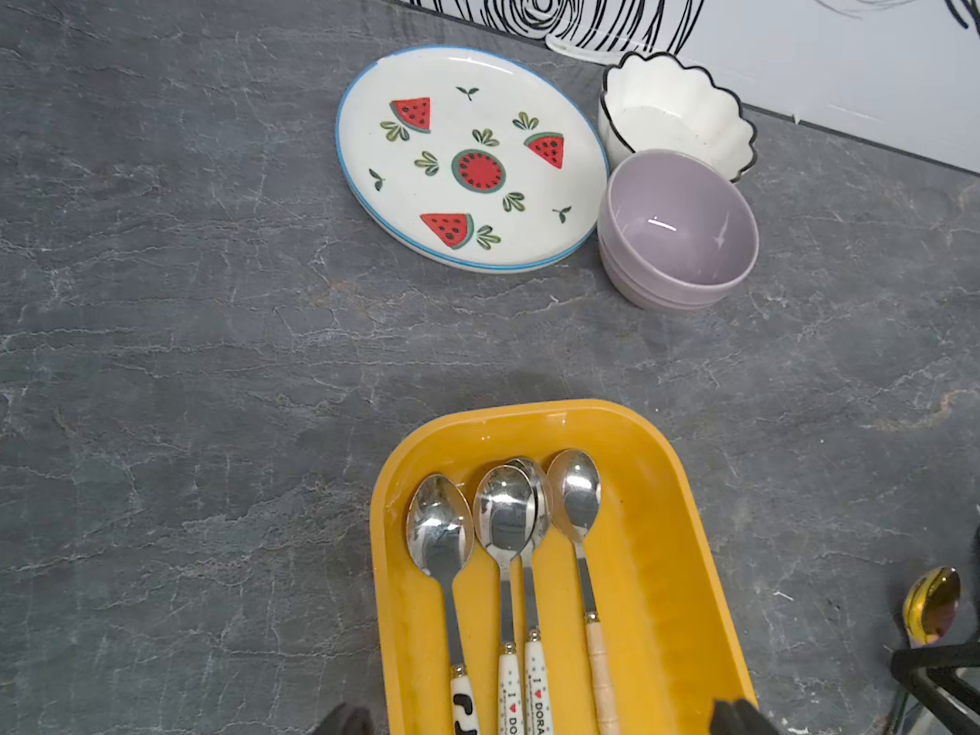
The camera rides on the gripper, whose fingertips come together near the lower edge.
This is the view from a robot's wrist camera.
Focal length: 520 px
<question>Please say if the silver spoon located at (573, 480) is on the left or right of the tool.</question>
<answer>I'd say right.</answer>
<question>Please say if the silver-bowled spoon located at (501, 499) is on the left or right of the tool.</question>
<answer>I'd say left.</answer>
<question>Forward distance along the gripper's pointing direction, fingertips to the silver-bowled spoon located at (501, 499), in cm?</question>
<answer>Still 18.7 centimeters.</answer>
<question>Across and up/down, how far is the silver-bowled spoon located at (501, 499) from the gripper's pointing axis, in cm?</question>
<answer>You'd move 2.2 centimeters left and 8.0 centimeters down.</answer>
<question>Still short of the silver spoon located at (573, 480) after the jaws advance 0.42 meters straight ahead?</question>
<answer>no</answer>
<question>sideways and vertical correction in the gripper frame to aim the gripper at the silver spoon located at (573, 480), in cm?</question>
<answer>Shift 2.0 centimeters right and 7.7 centimeters down.</answer>
